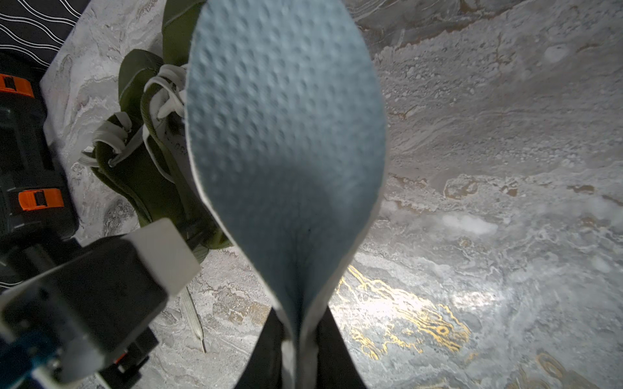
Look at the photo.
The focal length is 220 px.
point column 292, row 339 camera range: 7.2 cm.
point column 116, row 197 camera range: 37.1 cm.
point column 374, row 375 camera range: 20.4 cm.
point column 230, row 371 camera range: 28.4 cm.
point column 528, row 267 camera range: 15.2 cm.
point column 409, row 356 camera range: 18.9 cm.
